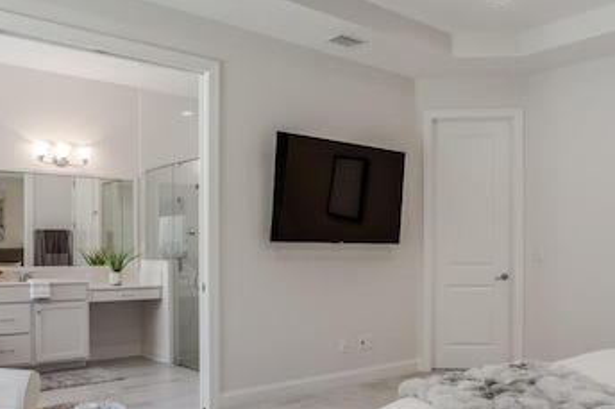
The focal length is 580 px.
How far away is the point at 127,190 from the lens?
6108 mm

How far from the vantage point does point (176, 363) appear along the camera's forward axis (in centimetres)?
543

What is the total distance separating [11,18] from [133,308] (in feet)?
11.5

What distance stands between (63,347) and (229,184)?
2.43m

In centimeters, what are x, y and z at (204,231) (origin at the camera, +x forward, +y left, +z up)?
(386, 69, -18)

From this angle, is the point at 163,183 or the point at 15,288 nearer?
the point at 15,288

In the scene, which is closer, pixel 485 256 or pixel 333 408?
pixel 333 408

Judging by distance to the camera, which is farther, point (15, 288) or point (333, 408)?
point (15, 288)

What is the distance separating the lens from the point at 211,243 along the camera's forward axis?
3.83 m

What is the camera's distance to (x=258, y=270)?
4068 mm

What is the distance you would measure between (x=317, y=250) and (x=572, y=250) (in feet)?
6.81

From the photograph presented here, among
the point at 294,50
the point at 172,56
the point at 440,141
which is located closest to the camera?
the point at 172,56

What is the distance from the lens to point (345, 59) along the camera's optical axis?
15.4 ft

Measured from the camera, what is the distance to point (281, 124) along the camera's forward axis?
14.1ft

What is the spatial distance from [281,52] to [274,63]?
11cm

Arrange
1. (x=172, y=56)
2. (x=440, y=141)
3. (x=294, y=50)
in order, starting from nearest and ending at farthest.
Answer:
(x=172, y=56), (x=294, y=50), (x=440, y=141)

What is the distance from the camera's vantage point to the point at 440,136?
521 centimetres

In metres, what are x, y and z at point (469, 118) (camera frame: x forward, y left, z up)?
(5.17, -1.39, 0.72)

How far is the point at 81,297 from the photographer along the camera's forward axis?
518 centimetres

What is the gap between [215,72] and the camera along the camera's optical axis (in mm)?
3935

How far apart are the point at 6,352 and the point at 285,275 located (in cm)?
256

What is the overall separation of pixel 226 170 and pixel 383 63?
1.68 m

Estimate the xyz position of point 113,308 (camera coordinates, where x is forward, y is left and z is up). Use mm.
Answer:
(5812, 1990, -1064)
